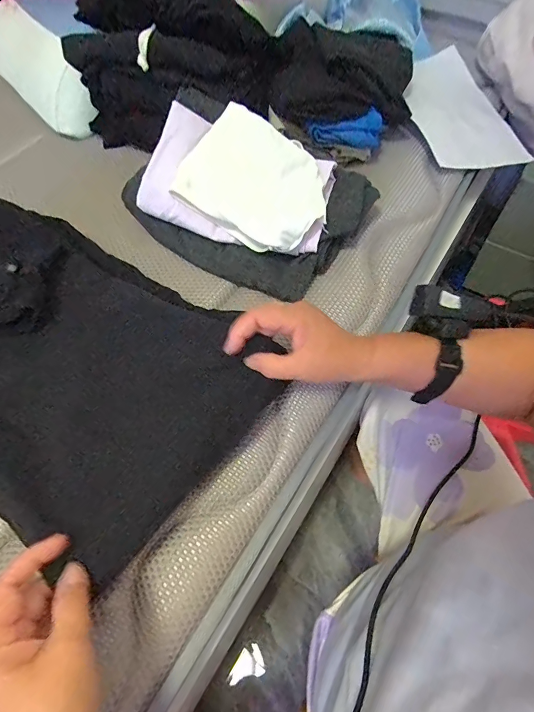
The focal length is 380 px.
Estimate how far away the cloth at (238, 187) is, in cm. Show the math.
Opposite edges: (201, 138), (323, 224)
Actual size ≈ 17.4 cm
Size in the image = √((323 − 201)² + (224 − 138)²) = 149 px
Distance from the camera = focal length × actual size ÷ size in the image = 380 × 17.4 ÷ 149 = 44.4 cm
